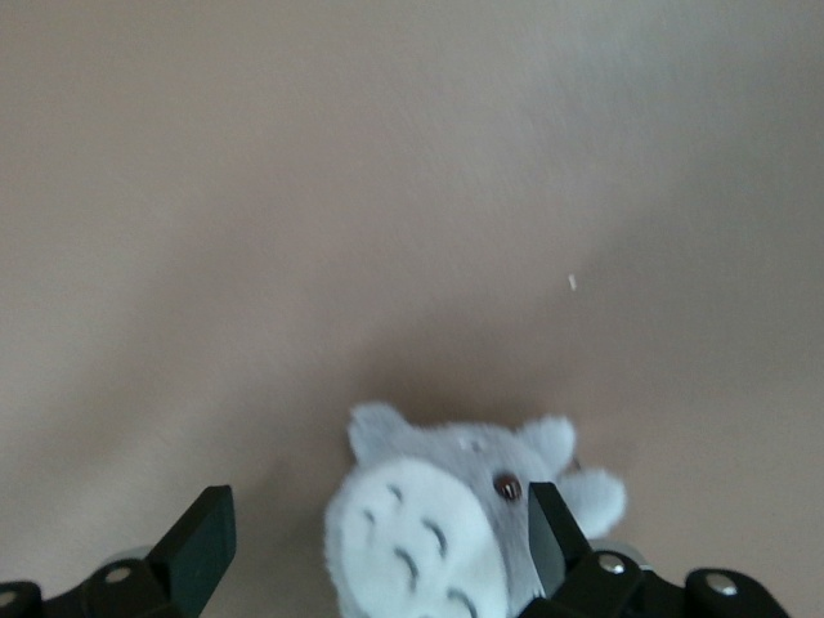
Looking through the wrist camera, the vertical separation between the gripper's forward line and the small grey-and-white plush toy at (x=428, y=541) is 1 cm down.
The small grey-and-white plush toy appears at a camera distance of 15 cm.
